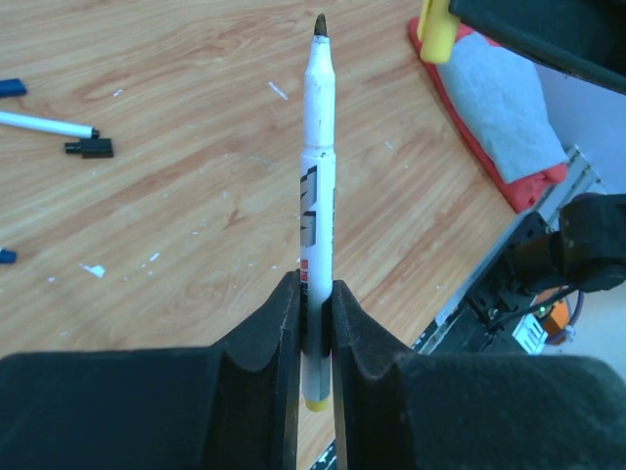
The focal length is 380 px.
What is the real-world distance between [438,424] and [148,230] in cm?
31.5

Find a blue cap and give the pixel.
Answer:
(10, 87)

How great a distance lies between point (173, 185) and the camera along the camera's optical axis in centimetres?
32.8

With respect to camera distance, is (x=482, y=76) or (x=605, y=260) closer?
(x=605, y=260)

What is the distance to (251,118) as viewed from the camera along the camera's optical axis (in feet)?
1.257

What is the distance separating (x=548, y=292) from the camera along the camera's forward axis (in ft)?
1.552

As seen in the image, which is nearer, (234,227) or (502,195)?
(234,227)

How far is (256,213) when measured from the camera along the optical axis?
0.354 meters

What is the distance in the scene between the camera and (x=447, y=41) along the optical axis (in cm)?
13.4

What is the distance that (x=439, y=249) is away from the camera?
1.436 ft

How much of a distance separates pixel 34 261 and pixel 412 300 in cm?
33.0

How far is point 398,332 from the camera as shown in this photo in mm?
380

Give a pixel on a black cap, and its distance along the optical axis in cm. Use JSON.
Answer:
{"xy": [88, 149], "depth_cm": 29.7}

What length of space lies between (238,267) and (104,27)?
0.253m

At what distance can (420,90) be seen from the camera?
1.681ft

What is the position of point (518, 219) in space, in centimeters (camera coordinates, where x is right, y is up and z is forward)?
(27.3, 2.6, 51.9)

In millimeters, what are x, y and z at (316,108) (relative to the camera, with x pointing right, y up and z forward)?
(-1, 33, 98)

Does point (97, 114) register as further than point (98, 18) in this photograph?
No

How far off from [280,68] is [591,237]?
36.0cm
